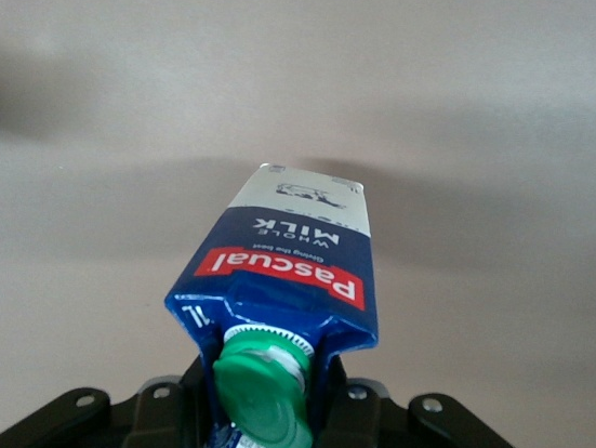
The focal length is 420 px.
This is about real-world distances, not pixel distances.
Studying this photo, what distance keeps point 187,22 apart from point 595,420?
58.1 cm

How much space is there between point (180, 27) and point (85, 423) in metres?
0.347

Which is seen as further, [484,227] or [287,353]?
[484,227]

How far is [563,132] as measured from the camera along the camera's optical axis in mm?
374

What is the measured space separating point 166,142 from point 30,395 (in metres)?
0.341

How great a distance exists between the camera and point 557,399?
1.480 ft

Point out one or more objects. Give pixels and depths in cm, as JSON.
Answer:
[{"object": "green cap", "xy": [263, 385], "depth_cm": 11.7}]

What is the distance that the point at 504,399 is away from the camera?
45.4 centimetres

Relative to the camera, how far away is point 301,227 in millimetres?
172

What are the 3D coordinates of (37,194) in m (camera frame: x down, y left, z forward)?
(-0.030, 0.259, 0.413)

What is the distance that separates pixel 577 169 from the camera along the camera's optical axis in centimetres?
38.3

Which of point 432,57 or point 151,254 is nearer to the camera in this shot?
point 432,57

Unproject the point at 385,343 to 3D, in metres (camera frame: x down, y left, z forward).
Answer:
(0.125, -0.092, 0.441)

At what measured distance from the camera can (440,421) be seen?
0.104 m

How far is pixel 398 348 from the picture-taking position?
443mm

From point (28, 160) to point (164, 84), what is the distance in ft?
0.517

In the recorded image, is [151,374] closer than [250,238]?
No

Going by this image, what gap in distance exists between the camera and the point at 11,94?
38.6 cm
